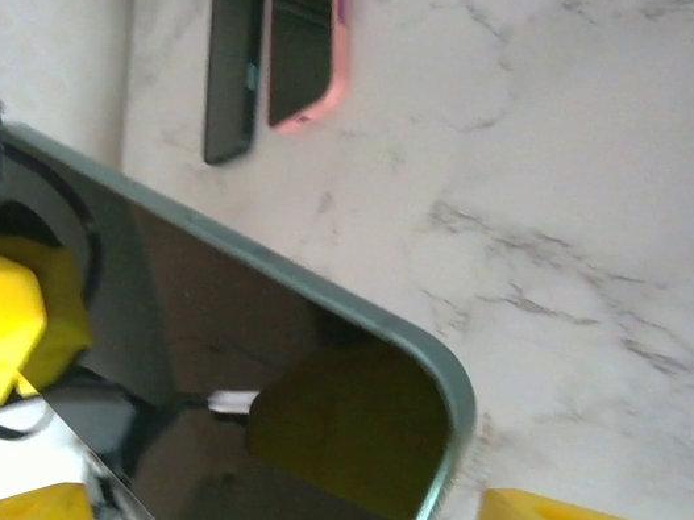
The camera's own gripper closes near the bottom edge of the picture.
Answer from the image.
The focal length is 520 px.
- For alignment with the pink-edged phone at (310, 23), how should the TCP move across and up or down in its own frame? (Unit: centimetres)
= 1.3 right; 10.1 up
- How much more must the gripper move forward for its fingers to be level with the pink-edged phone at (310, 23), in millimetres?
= 274
